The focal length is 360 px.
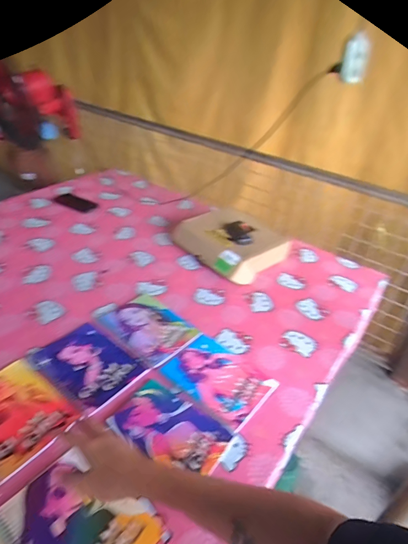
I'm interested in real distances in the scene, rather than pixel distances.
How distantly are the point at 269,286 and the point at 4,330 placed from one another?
26.68 inches

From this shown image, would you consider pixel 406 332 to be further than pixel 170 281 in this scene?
Yes

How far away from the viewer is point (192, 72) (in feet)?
5.84

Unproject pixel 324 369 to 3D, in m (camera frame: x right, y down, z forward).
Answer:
(0.269, 0.217, 0.812)

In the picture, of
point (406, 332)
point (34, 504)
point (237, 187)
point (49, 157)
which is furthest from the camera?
point (49, 157)

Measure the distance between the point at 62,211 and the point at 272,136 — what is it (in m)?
0.96

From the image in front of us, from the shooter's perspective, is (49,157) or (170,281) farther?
(49,157)

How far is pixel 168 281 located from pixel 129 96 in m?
1.49

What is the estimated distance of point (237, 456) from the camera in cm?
62.1

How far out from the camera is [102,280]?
101.2 centimetres

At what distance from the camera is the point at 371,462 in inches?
61.23

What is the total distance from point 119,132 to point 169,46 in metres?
0.51

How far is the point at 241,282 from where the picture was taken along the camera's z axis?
1036 mm

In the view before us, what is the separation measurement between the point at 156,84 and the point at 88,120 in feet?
1.34

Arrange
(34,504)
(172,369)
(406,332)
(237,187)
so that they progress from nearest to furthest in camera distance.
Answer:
(34,504) < (172,369) < (406,332) < (237,187)

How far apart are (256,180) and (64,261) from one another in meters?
0.76

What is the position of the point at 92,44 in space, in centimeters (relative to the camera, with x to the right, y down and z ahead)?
(-60.0, -122.9, 196.5)

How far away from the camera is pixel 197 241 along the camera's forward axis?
107.2 centimetres

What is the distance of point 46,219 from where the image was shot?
1.27 metres

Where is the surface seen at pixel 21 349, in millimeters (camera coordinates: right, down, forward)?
(-398, 169, 793)

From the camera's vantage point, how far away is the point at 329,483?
60.47 inches

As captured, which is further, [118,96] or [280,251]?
[118,96]

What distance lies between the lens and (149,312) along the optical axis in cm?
89.5
